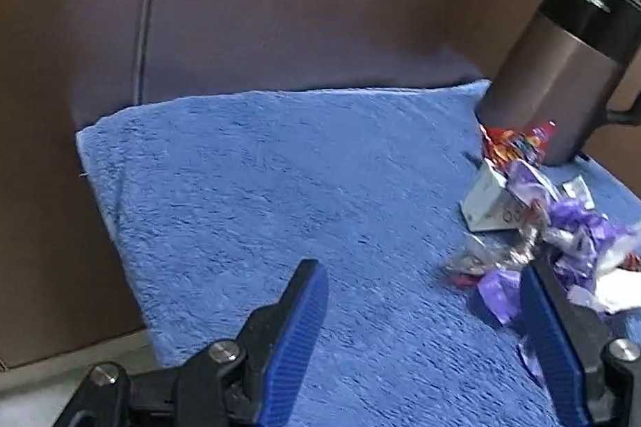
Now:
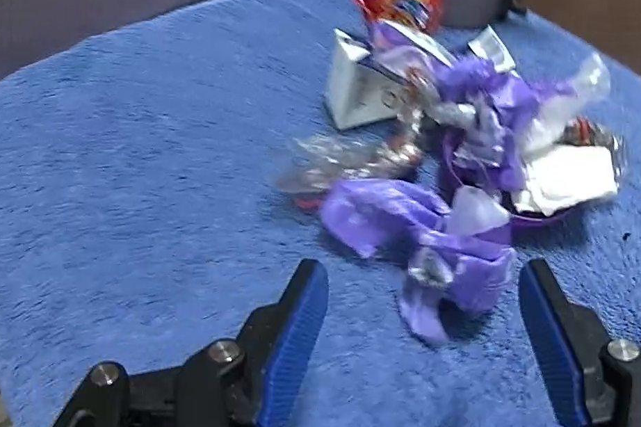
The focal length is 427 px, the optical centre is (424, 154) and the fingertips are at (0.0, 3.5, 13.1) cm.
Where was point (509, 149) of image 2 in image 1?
[594, 266]
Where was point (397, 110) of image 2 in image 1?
[514, 225]
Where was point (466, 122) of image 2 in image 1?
[564, 243]
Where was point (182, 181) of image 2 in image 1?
[363, 244]
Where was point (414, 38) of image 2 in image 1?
[538, 177]
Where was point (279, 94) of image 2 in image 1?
[424, 192]
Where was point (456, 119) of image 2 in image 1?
[556, 240]
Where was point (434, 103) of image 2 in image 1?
[546, 226]
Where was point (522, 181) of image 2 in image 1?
[593, 289]
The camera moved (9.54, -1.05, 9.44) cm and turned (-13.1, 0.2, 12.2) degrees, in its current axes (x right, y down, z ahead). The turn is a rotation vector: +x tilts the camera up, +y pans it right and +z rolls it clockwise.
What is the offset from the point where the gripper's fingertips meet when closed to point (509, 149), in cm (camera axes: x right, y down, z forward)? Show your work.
Match in image 1: (594, 266)
Lens distortion: too large to triangulate
Estimated depth: about 22.5 cm
Right of the camera = (x - centre x) * depth / focal length = (509 - 424) * 22.5 / 427 = 4.5 cm
Down from the camera = (y - centre y) * depth / focal length = (149 - 154) * 22.5 / 427 = -0.3 cm
Offset = (right, down, depth) - fingertips = (4.5, -0.3, 22.5) - (0.0, 3.5, 13.1) = (4.5, -3.8, 9.4) cm
Between the fingers? no
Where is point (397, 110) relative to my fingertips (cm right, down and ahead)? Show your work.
Match in image 1: (514, 225)
Lens distortion: small
Without the rotation = (514, 225) rotated by (13.1, -0.2, -12.2) degrees = (514, 107)
Shift in x = 514 - 397 = 117 px
Pixels from centre = 514 - 424 = 90 px
Depth = (focal length * move right - pixels from centre * move ahead) / shift = (427 * 9.54 - 90 * 9.44) / 117 = (4073.58 - 849.6) / 117 = 3223.98 / 117 = 27.6 cm
Right of the camera = (x - centre x) * depth / focal length = (397 - 424) * 27.6 / 427 = -1.7 cm
Down from the camera = (y - centre y) * depth / focal length = (110 - 154) * 27.6 / 427 = -2.8 cm
Offset = (right, down, depth) - fingertips = (-1.7, -2.8, 27.6) - (0.0, 3.5, 13.1) = (-1.7, -6.3, 14.5) cm
Between the fingers? no
